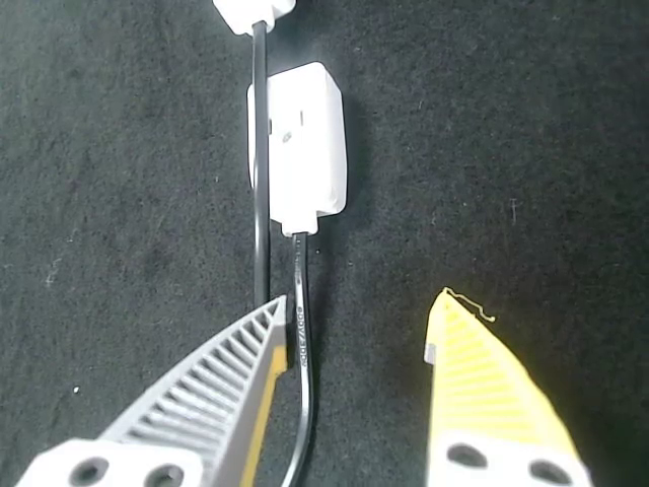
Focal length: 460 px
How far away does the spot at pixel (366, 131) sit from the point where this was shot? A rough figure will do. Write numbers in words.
sixteen centimetres
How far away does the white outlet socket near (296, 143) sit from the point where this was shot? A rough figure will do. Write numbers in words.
fifteen centimetres
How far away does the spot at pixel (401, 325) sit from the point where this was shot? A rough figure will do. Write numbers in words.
fifteen centimetres
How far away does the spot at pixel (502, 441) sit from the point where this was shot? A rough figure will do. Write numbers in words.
eight centimetres
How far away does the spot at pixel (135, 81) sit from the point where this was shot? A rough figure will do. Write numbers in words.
twenty-one centimetres
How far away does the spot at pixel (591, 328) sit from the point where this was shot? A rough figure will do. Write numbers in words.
thirteen centimetres
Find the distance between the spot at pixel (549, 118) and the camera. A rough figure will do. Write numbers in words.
fourteen centimetres
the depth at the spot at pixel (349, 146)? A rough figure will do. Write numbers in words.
sixteen centimetres
